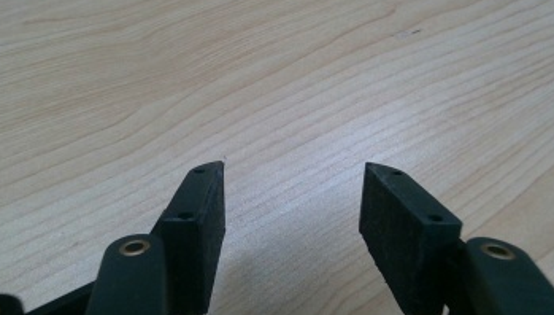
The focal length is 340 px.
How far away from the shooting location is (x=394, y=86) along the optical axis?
17.1 centimetres

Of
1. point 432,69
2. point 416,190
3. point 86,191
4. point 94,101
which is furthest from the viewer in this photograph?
point 432,69

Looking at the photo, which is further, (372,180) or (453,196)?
(453,196)

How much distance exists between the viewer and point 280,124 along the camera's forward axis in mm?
155

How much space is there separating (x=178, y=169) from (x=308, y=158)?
0.05m

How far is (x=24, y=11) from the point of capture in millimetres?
193

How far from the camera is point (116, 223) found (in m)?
0.12

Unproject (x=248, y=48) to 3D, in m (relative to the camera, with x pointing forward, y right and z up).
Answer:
(0.182, -0.015, 0.057)

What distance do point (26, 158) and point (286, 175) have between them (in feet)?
0.36

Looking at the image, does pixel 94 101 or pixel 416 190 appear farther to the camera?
pixel 94 101

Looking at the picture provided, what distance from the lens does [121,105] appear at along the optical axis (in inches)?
6.19

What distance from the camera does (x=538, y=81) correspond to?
0.581 ft

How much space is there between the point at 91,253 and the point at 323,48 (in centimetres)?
14.5

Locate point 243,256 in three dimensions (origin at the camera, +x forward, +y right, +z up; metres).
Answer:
(0.121, -0.012, -0.035)

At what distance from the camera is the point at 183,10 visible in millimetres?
199

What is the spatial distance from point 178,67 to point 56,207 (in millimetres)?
87

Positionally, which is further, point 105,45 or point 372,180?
point 105,45

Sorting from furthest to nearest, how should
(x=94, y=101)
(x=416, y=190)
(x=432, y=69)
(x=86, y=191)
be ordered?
(x=432, y=69)
(x=94, y=101)
(x=86, y=191)
(x=416, y=190)

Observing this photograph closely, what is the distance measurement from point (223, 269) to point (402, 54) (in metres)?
0.14

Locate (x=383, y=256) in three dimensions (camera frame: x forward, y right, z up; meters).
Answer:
(0.088, 0.027, -0.025)

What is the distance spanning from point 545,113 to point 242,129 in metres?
0.14

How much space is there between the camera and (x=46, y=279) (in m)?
0.11

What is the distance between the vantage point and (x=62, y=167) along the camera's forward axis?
137 millimetres
